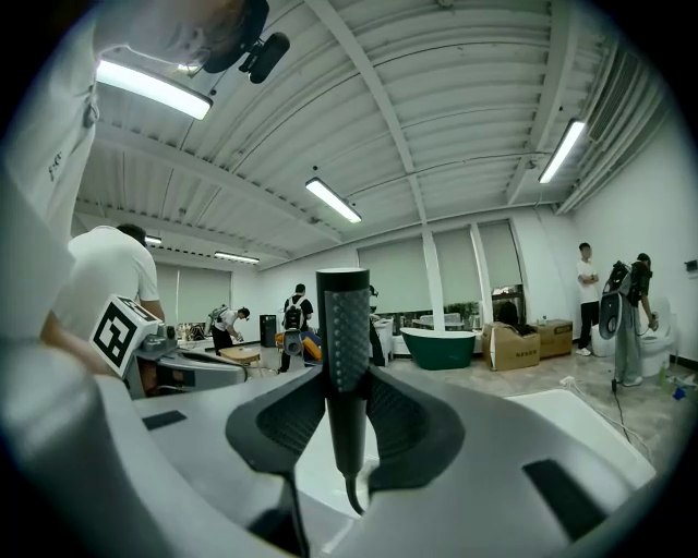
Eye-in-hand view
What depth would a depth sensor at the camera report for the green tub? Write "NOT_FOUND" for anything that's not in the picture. approximately 7.1 feet
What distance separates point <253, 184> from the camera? approximately 5.8 feet
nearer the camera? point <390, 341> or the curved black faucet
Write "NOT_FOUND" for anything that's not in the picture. NOT_FOUND
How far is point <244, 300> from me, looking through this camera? approximately 15.2 feet
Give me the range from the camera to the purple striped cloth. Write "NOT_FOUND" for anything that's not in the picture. NOT_FOUND
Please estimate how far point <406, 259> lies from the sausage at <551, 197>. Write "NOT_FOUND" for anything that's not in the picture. NOT_FOUND
